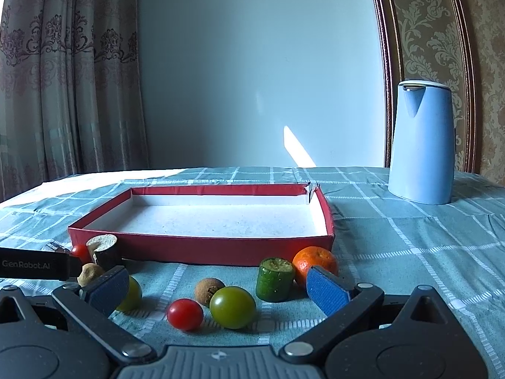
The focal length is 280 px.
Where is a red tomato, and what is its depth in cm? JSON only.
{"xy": [185, 314], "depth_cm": 18.7}
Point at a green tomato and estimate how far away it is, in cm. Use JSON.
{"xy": [231, 307], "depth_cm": 18.4}
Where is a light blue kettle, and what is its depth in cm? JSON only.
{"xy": [421, 144], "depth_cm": 38.9}
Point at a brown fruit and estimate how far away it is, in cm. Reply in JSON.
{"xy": [207, 289], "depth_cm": 21.3}
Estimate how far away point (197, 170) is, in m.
0.729
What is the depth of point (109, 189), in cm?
60.7
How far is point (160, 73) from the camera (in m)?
1.304
